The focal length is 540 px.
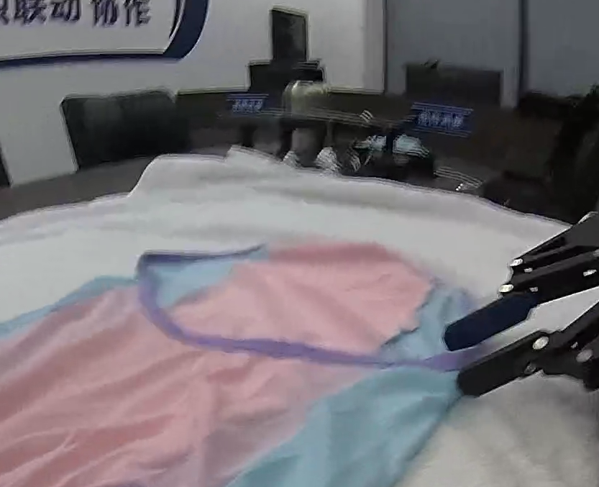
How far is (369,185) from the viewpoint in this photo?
0.758m

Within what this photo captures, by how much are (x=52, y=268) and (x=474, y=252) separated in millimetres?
425

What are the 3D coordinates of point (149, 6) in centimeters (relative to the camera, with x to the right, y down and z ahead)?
(-87.7, -157.2, 311.5)

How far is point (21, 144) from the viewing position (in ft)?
8.572

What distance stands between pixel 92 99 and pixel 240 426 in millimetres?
1746

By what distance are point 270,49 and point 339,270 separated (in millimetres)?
3966

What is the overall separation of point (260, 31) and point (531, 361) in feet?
13.504

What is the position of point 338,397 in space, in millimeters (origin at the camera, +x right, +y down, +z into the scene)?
(20, 77, 263)

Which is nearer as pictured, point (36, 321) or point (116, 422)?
point (116, 422)

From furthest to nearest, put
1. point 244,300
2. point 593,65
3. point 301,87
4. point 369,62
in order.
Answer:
point 369,62 → point 593,65 → point 301,87 → point 244,300

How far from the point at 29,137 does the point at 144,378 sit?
281.0 cm

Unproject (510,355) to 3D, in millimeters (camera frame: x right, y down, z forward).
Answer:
(106, 50, 250)

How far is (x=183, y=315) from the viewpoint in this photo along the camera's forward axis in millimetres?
366

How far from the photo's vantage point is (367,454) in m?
0.221

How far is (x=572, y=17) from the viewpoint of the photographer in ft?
11.682

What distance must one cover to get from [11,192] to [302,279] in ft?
2.515

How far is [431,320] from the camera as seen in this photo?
14.83 inches

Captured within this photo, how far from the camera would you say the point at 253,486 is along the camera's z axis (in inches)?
7.65

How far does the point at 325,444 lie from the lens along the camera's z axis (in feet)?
0.733

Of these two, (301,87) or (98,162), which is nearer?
(301,87)

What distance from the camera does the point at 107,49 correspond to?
294.9 centimetres

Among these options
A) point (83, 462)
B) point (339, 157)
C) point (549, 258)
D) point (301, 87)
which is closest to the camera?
point (83, 462)

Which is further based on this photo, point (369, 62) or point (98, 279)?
point (369, 62)
